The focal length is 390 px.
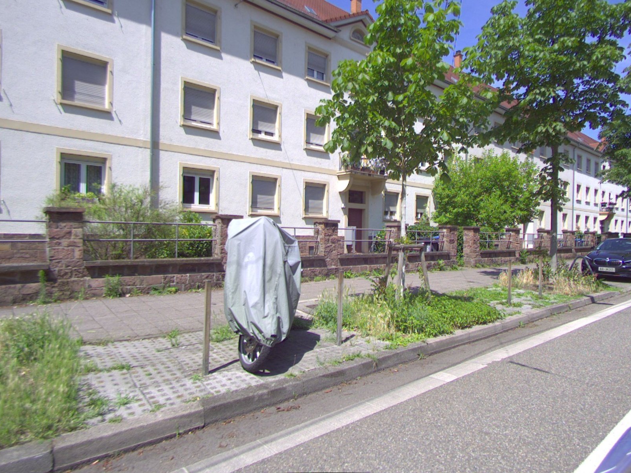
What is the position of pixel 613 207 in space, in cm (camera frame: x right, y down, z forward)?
(3378, -316, 4329)

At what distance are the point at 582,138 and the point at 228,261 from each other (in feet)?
165

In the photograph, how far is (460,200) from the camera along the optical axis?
67.0 feet

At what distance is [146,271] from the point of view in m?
7.81

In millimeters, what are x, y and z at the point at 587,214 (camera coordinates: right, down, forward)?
(28389, -2259, 39953)

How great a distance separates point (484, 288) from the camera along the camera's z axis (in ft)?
31.8

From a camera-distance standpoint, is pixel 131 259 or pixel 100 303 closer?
pixel 100 303

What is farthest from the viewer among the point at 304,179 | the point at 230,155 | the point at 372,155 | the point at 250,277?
the point at 304,179

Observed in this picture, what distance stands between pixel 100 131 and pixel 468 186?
17161 mm

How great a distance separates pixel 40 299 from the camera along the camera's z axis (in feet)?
21.9

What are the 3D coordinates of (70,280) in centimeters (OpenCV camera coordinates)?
(-428, 74, 702)

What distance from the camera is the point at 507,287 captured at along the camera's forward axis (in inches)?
384

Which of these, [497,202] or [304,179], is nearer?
[304,179]

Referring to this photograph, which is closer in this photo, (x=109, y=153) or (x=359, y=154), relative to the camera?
(x=359, y=154)

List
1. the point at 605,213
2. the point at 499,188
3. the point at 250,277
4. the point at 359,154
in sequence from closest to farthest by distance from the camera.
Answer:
1. the point at 250,277
2. the point at 359,154
3. the point at 499,188
4. the point at 605,213

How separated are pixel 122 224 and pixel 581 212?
43573 mm

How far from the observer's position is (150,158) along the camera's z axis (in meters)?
13.4

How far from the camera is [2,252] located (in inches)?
439

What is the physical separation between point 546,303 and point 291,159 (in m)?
11.8

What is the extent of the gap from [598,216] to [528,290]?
42519 mm

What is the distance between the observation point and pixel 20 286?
6.55m

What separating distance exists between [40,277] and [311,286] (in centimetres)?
515

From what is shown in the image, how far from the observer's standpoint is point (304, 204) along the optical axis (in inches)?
691
